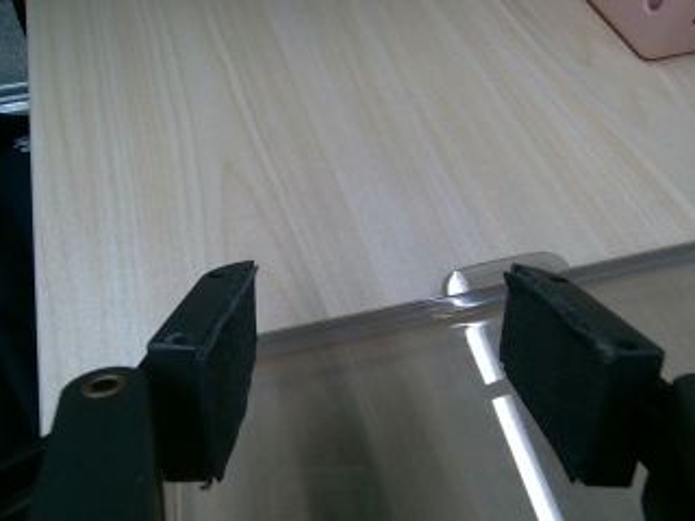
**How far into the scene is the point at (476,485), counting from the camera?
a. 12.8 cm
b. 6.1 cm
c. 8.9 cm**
a

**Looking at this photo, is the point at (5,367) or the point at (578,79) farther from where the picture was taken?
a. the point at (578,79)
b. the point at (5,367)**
a

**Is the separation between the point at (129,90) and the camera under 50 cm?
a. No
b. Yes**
b

